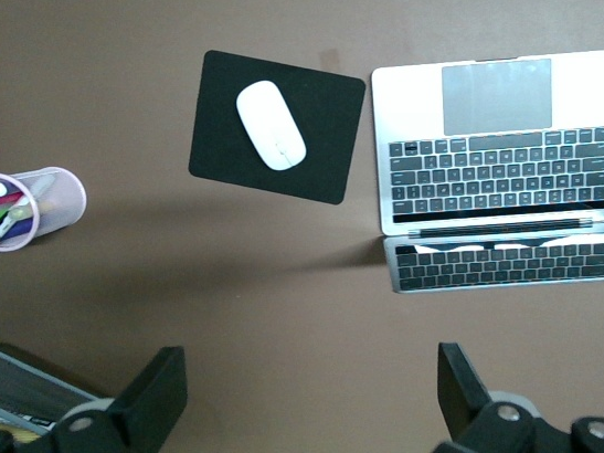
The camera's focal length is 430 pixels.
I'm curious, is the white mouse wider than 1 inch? yes
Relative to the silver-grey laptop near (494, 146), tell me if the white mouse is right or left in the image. left
